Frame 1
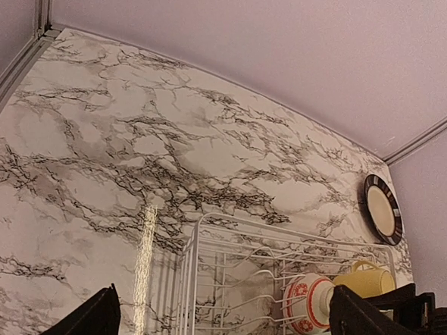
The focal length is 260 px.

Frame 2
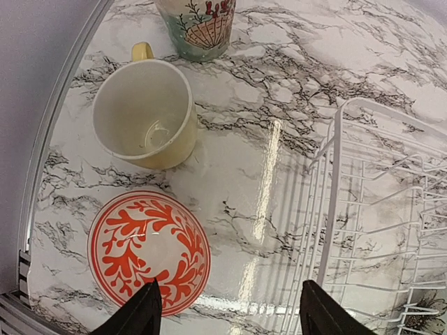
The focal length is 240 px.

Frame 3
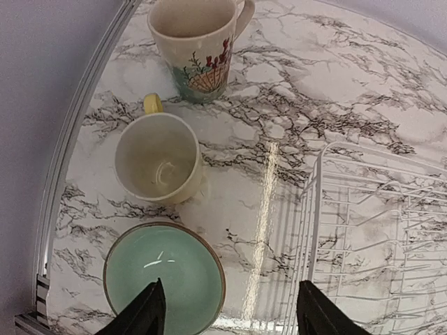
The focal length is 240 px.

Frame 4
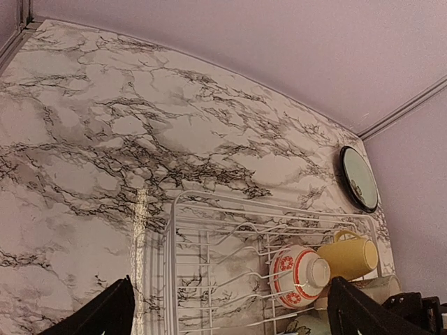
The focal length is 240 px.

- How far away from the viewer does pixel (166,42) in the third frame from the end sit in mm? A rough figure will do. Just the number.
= 280
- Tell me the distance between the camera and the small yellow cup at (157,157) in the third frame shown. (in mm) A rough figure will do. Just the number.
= 278
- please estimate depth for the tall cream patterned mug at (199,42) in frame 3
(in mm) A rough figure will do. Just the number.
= 194
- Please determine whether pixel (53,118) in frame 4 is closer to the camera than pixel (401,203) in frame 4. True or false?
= True.
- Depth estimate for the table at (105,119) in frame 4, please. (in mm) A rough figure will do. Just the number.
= 337
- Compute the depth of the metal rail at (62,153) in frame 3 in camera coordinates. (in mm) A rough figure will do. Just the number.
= 303
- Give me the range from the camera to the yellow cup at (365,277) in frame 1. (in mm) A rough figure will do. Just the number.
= 356
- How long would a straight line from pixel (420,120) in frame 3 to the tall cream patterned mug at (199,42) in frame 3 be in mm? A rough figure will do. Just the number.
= 406
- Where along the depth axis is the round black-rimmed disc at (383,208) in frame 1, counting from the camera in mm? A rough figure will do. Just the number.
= 675
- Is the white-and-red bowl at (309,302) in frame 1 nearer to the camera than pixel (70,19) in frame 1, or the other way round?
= white-and-red bowl at (309,302) in frame 1
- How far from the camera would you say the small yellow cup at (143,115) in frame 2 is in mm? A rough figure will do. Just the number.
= 230
